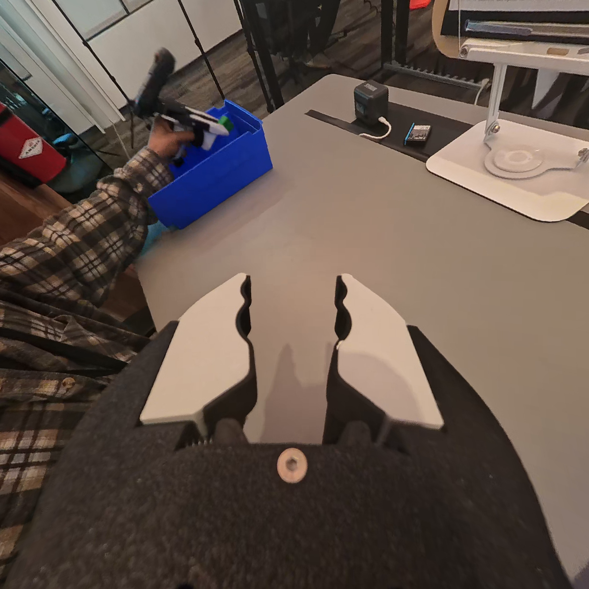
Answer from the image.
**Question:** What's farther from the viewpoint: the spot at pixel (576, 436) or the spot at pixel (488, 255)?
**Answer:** I'd go with the spot at pixel (488, 255).

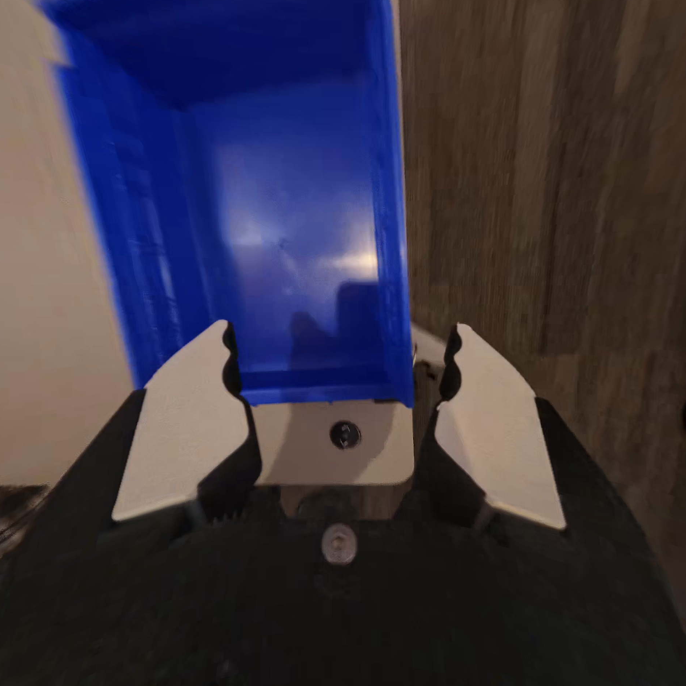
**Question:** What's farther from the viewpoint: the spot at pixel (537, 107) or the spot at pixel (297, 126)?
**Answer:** I'd go with the spot at pixel (537, 107).

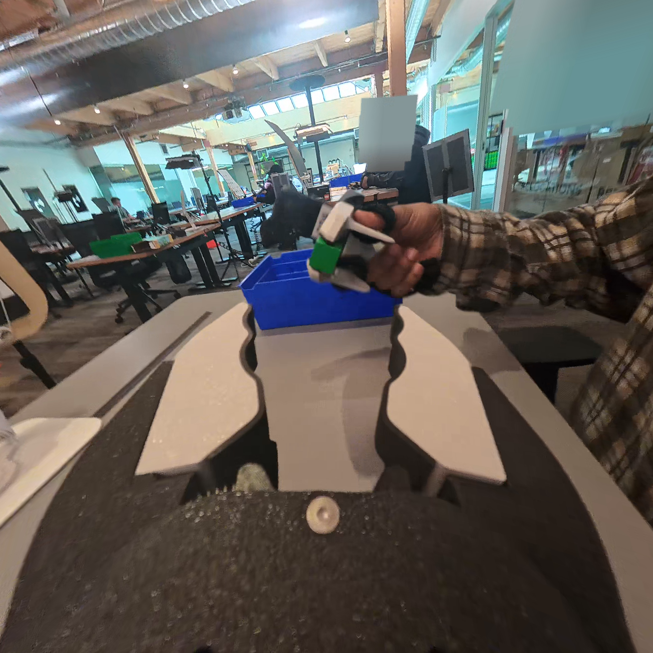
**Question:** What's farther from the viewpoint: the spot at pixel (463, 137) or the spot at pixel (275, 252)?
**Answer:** I'd go with the spot at pixel (275, 252).

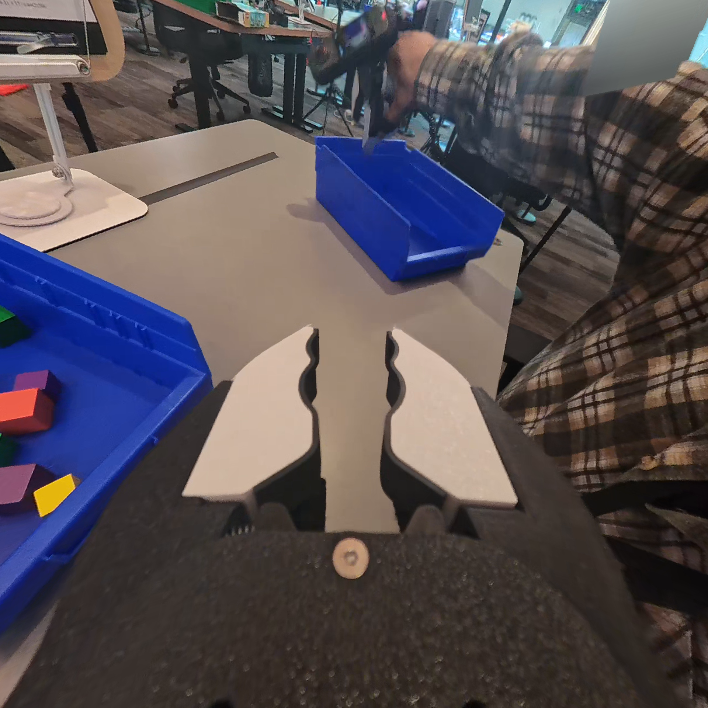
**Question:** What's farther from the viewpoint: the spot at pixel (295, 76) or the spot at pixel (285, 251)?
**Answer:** I'd go with the spot at pixel (295, 76).

